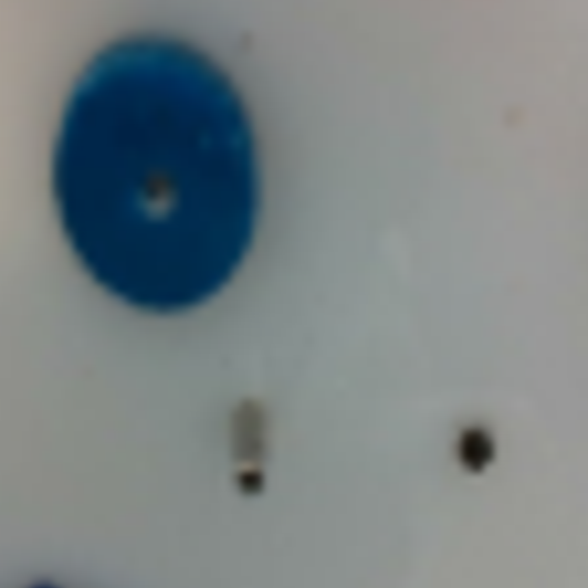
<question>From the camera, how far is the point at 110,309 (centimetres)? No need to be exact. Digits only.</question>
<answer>35</answer>
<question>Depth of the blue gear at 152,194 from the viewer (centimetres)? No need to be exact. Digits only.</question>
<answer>30</answer>
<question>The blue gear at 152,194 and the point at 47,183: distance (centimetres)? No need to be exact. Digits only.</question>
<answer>6</answer>
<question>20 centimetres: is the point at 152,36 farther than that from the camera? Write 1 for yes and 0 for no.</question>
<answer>1</answer>
